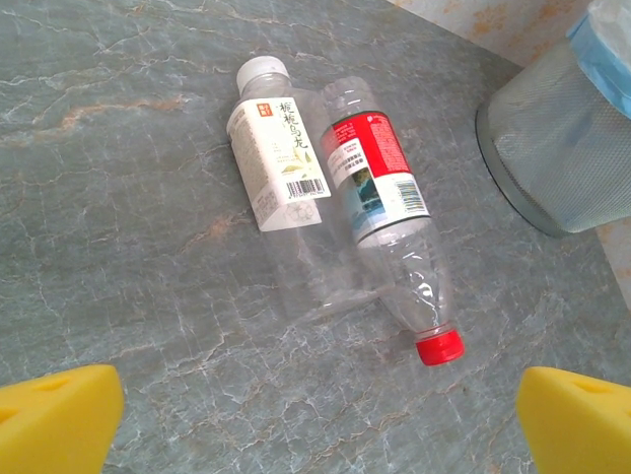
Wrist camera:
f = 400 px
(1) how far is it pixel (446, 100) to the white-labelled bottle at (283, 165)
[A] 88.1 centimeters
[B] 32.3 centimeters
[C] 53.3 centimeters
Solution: B
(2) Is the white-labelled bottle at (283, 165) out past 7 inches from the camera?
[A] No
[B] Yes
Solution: B
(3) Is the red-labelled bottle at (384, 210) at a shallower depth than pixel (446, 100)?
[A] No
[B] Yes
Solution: B
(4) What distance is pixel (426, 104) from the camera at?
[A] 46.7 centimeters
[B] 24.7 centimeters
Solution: A
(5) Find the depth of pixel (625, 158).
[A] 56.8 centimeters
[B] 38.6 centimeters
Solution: B
